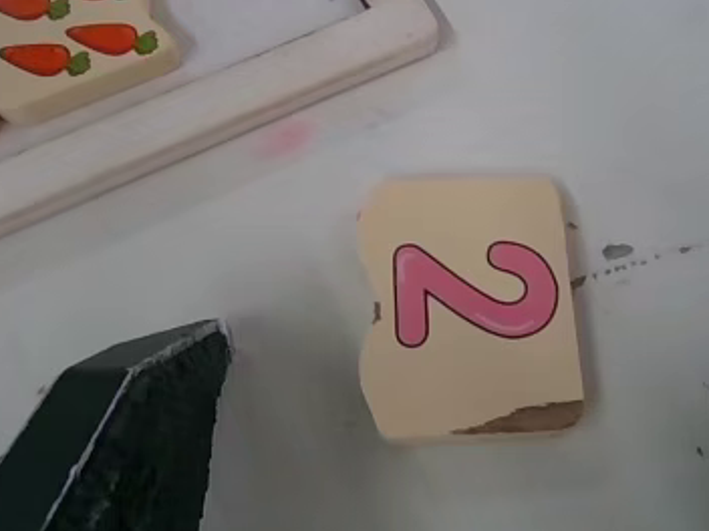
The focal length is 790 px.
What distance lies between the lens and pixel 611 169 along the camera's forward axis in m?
0.110

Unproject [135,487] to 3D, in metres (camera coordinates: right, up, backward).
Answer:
(-0.020, -0.020, -0.073)

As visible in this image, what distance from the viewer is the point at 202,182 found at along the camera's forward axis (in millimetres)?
115

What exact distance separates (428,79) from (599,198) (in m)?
0.031

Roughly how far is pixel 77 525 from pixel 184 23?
0.273 ft

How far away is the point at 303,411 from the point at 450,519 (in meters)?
0.023

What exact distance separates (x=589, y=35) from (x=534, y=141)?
21mm

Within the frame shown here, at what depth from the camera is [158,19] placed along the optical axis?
12.4 centimetres

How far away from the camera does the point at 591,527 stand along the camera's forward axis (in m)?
0.091

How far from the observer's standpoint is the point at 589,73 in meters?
0.117

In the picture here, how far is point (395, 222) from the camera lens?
0.108 m

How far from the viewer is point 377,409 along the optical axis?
0.323 feet

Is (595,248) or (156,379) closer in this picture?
(156,379)

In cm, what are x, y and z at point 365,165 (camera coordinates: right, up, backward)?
(0.2, 1.4, -11.4)

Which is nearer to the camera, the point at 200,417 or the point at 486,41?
the point at 200,417

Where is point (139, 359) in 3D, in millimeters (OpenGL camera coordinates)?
(-22, -10, -82)

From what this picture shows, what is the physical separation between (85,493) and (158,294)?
0.153ft

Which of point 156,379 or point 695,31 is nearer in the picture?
point 156,379

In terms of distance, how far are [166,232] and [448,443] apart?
49 mm

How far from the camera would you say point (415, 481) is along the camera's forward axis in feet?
0.313

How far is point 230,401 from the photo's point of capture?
102mm
